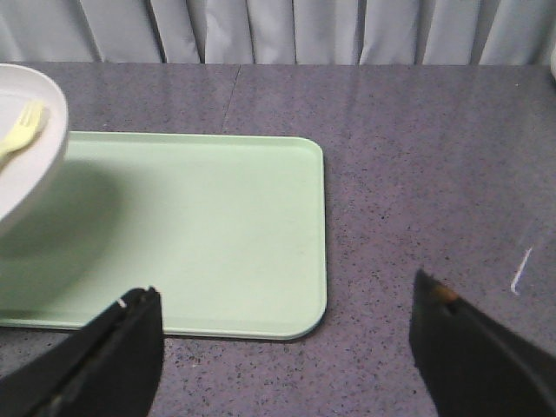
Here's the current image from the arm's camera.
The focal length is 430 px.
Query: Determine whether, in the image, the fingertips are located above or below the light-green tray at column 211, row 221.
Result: The fingertips appear below the light-green tray at column 211, row 221 in the image.
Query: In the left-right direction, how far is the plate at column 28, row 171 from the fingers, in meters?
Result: Something like 0.200 m left.
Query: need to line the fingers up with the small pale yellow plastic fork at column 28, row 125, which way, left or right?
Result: For the small pale yellow plastic fork at column 28, row 125, it's left.
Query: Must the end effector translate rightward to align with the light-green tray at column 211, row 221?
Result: no
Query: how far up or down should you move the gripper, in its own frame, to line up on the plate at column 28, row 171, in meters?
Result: For the arm to point straight at the plate at column 28, row 171, its up/down shift in the tool frame is 0.029 m down.
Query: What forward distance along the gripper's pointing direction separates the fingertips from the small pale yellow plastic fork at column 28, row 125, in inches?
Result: Close to 10.6 in.
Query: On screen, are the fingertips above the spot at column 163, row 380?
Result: Yes.
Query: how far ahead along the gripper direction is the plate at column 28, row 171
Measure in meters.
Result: Estimated 0.227 m.
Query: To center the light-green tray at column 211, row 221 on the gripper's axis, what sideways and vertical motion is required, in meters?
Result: To line the gripper up with the light-green tray at column 211, row 221 in its own frame, it should move 0.067 m left and 0.096 m down.
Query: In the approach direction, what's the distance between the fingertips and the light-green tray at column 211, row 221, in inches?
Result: Around 11.2 in forward.
